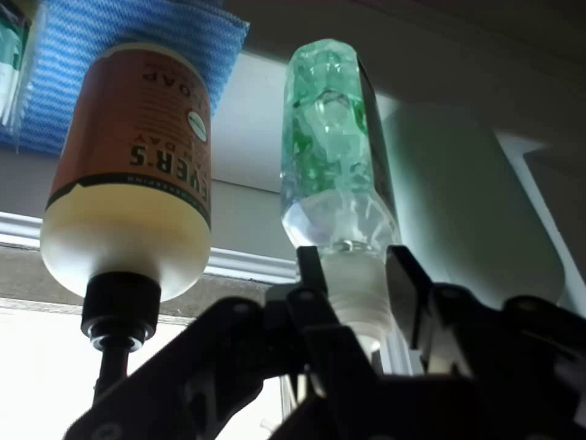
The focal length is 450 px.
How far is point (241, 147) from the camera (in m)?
0.299
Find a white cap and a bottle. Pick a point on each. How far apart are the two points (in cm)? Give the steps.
White cap: pixel (355, 272), depth ≈ 16.7 cm
Bottle: pixel (336, 193), depth ≈ 17.8 cm
Offset in the image plane ≈ 3.1 cm
Depth offset = 17.8 − 16.7 = 1.1 cm
Straight-line distance = √(offset in the image plane² + depth offset²) = √(3.1² + 1.1²) = 3.3 cm
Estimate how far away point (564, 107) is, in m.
0.349
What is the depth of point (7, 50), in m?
0.203
